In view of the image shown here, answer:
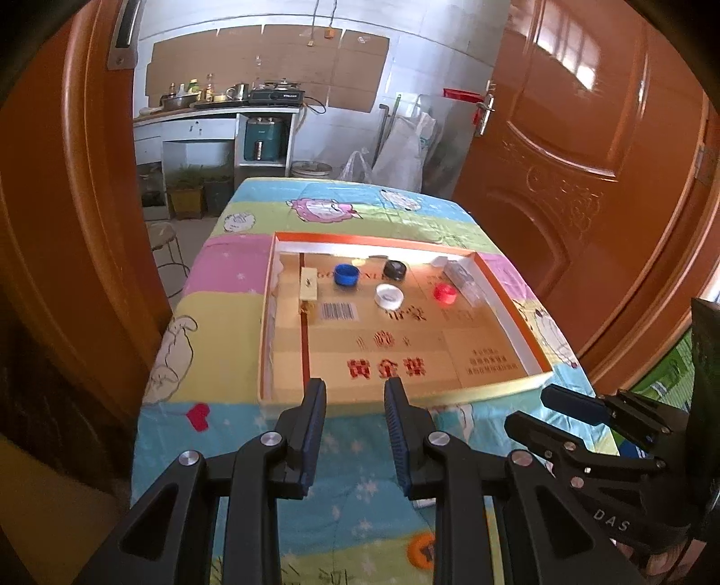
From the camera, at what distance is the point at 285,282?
305 mm

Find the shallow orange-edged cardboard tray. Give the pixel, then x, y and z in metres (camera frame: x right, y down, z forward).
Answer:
(518,342), at (0.203, 0.035, 0.306)

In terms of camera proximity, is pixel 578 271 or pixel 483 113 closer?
pixel 578 271

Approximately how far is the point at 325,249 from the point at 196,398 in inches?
9.50

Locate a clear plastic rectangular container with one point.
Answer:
(464,277)

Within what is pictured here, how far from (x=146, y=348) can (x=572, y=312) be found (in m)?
0.826

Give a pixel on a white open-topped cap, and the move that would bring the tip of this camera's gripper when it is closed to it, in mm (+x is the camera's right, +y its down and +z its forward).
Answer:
(389, 296), offset (36, -55, 172)

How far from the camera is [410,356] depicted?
0.268 meters

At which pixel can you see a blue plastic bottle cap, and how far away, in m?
[346, 275], 0.323 m

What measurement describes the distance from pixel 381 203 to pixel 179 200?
160.6 cm

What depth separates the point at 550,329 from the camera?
35.9 centimetres

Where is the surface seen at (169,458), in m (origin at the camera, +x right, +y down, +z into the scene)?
(-0.142, 0.109, 0.152)

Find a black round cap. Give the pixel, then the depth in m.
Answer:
[395, 270], 0.349 m

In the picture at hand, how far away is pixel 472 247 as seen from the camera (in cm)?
48.8

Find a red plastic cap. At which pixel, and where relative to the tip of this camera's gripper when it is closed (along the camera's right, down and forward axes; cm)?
(445,294), offset (10.9, -6.1, 20.0)

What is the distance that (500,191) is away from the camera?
2.590ft

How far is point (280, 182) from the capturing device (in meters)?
0.544

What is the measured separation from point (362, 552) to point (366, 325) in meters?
0.209

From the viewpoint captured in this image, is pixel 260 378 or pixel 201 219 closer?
pixel 260 378

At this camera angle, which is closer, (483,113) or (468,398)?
(468,398)

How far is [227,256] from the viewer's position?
1.062ft

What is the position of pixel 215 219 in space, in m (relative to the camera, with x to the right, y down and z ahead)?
(-0.939, -0.632, 1.582)

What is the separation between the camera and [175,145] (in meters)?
1.251
